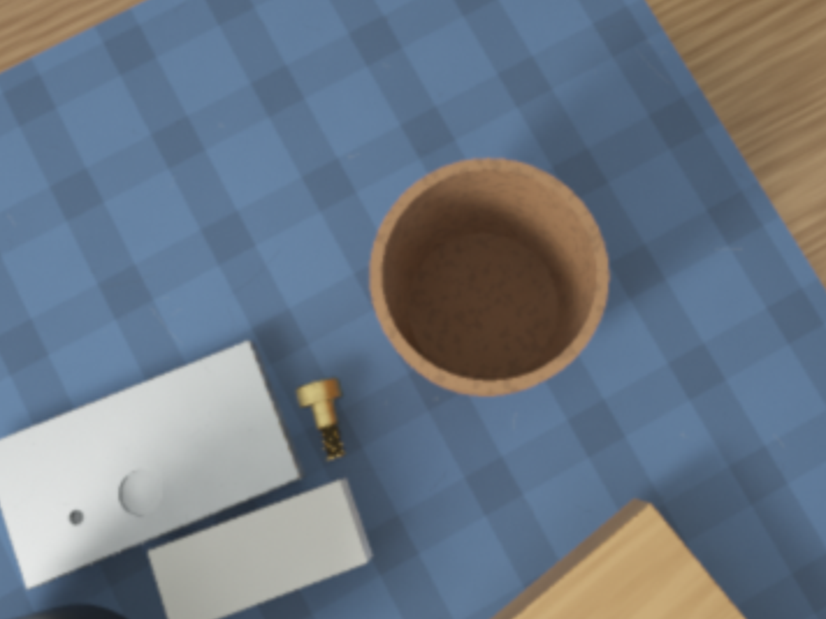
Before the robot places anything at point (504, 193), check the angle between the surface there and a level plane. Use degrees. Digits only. 88
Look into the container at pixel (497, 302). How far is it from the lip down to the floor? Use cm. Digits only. 7.7
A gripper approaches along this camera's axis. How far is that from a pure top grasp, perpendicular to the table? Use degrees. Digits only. 9
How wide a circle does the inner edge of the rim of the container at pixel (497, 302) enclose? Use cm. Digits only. 7.5
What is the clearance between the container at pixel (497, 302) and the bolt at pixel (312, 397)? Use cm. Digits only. 3.1
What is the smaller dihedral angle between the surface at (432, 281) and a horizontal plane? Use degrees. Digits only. 0
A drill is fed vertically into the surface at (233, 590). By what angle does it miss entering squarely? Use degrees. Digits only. 0
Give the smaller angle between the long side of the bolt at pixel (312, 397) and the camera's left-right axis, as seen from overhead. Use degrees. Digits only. 74
